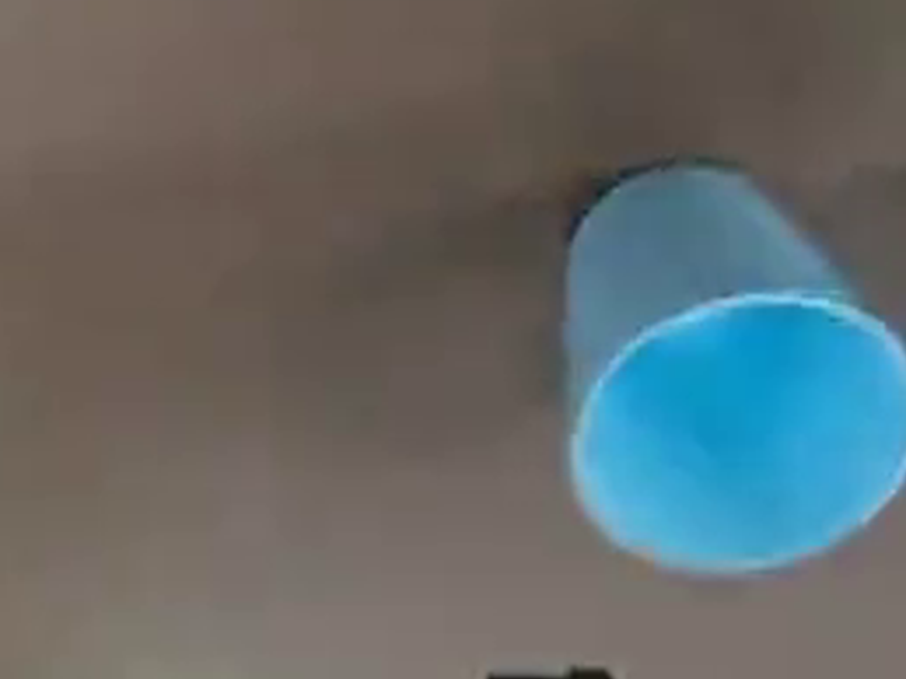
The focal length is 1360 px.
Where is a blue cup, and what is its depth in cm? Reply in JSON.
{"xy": [729, 365], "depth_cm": 36.5}
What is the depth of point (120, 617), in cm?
45.0
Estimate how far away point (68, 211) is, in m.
0.371
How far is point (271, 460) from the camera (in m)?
0.414
